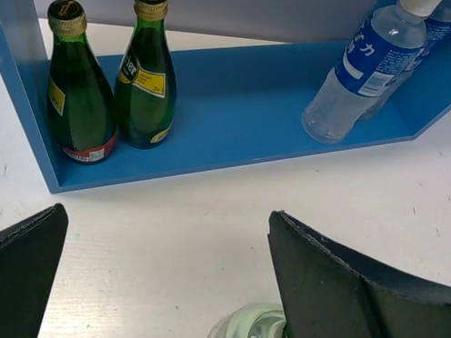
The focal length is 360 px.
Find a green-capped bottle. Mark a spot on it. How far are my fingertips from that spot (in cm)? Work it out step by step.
Where the fingertips would meet: pixel (166, 217), depth: about 14.9 cm
Green-capped bottle: pixel (146, 77), depth: about 34.1 cm
Forward = object depth - fingertip depth = 34.1 - 14.9 = 19.2 cm
Right of the fingertips: about -2.6 cm
Down from the fingertips: about -11.1 cm
Straight-line distance = sqrt(forward^2 + right^2 + down^2) = sqrt(19.2^2 + (-2.6)^2 + (-11.1)^2) = 22.3 cm
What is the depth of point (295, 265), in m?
0.116
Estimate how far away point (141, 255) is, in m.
0.384
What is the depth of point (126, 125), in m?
0.398
